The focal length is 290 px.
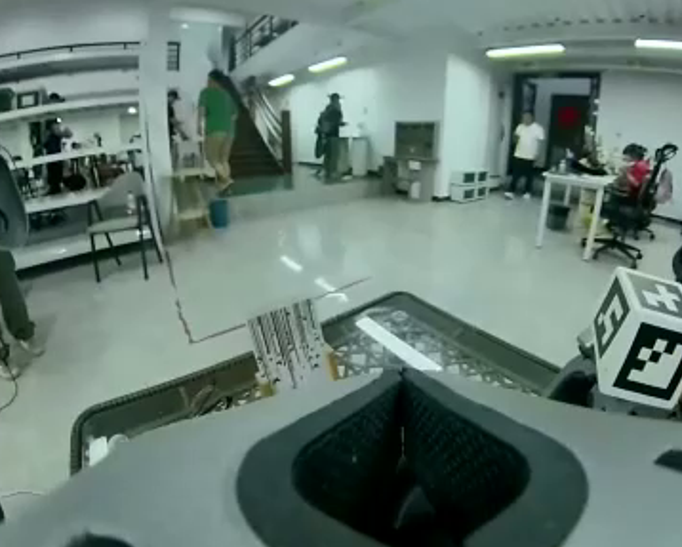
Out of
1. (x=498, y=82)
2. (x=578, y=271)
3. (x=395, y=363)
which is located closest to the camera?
(x=395, y=363)

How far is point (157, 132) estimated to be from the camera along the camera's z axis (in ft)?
8.459

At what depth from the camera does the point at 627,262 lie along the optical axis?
1951mm

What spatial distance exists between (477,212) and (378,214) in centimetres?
144.0

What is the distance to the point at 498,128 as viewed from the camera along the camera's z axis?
180.98 inches

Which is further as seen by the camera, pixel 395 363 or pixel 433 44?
pixel 433 44

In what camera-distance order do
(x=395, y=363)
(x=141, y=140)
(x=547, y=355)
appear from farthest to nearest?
(x=141, y=140), (x=547, y=355), (x=395, y=363)

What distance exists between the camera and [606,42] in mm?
2229

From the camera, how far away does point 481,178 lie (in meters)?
4.388

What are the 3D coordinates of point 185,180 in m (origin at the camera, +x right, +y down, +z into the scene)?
(-1.593, -0.889, 2.721)

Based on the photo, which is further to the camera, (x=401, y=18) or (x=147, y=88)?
(x=401, y=18)

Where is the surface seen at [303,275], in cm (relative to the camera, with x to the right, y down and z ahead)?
(-27.6, 1.7, 217.1)

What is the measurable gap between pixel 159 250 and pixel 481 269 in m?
2.731

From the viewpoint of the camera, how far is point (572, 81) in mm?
3566

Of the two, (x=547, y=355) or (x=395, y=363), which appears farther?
(x=547, y=355)

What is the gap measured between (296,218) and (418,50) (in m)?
3.197

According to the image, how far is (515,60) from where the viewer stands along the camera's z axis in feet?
12.649

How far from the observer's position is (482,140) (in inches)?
174.37

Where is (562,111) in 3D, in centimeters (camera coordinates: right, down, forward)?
(420.3, -306.0, 395.2)

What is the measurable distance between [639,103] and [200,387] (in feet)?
20.961

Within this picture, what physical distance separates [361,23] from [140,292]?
412.2 centimetres

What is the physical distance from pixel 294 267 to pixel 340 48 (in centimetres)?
428.4

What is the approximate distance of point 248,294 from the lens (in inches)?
76.01
